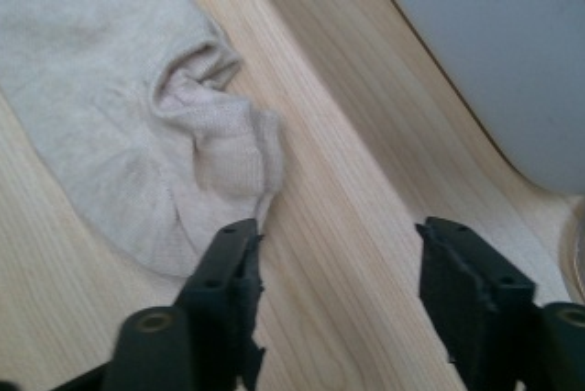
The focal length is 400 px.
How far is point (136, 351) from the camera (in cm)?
6.1
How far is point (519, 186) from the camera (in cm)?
16.3
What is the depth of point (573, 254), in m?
0.160
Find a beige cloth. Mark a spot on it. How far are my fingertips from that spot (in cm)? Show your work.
Where the fingertips would meet: pixel (338, 243), depth: about 11.2 cm
Beige cloth: pixel (158, 147), depth: about 16.3 cm
Ahead = object depth - fingertip depth = 16.3 - 11.2 = 5.1 cm
Right of the fingertips: about -7.0 cm
Down from the fingertips: about -3.6 cm
Total distance = sqrt(ahead^2 + right^2 + down^2) = sqrt(5.1^2 + (-7.0)^2 + (-3.6)^2) = 9.4 cm
